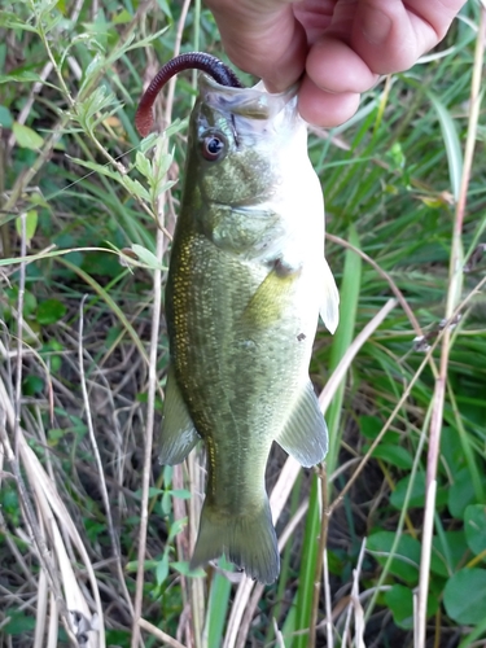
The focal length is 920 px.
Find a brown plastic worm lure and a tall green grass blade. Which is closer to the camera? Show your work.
Brown plastic worm lure: at (174, 69), depth ≈ 39.5 cm
Tall green grass blade: at (344, 342), depth ≈ 55.7 cm
Depths: 39.5 < 55.7
Answer: brown plastic worm lure
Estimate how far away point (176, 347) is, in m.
0.424
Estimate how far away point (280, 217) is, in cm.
41.8
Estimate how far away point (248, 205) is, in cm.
42.0
